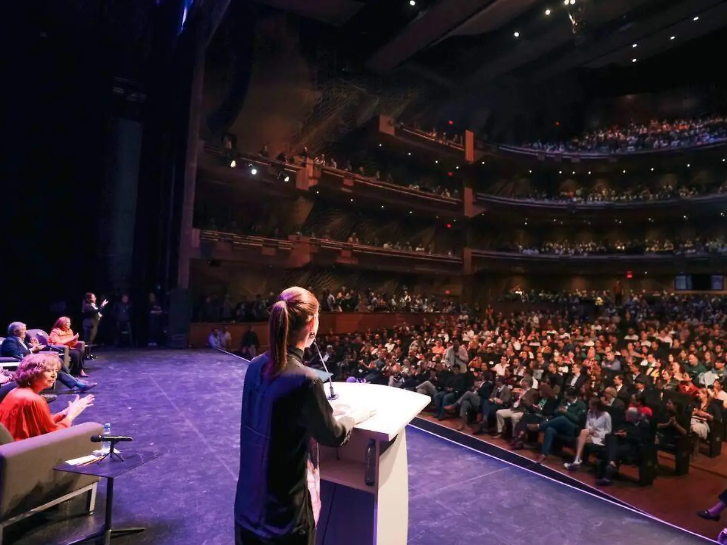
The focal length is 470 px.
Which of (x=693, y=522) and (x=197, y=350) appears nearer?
(x=693, y=522)

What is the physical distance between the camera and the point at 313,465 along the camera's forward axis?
1.62 meters

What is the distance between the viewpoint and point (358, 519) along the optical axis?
6.29 ft

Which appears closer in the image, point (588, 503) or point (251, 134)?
point (588, 503)

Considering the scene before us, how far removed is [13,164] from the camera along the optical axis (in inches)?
395

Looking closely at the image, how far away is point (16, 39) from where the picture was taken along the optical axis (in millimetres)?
9946

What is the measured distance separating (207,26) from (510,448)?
1190 cm

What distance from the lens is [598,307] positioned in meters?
18.6

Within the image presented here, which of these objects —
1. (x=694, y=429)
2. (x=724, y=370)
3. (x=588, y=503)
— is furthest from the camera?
(x=724, y=370)

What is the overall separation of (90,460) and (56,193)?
402 inches

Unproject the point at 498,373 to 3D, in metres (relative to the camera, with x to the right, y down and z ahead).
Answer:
(2.58, 1.92, 8.79)

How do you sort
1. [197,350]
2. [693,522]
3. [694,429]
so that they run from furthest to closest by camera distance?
[197,350]
[694,429]
[693,522]

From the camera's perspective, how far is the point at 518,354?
428 inches

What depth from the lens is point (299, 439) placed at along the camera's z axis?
1.49 meters

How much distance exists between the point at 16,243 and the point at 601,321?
52.9ft

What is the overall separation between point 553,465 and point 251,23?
15147mm

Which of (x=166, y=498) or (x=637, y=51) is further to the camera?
(x=637, y=51)

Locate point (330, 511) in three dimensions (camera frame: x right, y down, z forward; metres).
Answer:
(-0.13, 1.00, 2.00)

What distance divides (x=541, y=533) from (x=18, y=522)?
3051mm

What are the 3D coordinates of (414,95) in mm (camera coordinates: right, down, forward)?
(2261, -7702, 20473)

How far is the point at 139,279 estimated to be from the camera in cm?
1243

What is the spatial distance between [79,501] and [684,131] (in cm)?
2463

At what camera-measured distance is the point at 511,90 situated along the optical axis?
77.9 ft
